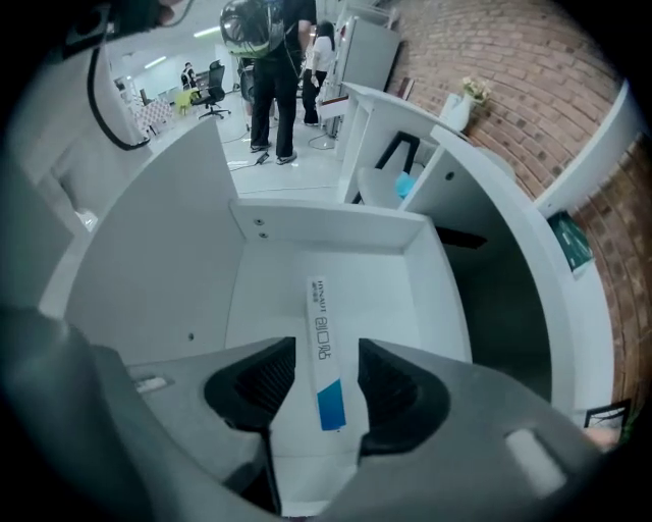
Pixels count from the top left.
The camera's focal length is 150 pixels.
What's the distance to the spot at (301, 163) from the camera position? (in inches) 56.0 in
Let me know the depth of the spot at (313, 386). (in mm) 158 mm
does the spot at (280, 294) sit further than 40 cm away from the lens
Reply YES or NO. NO
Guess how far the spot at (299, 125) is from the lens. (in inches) 84.0 in
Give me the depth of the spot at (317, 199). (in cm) 115.8 cm
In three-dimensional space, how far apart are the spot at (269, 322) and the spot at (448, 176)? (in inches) 12.5 in
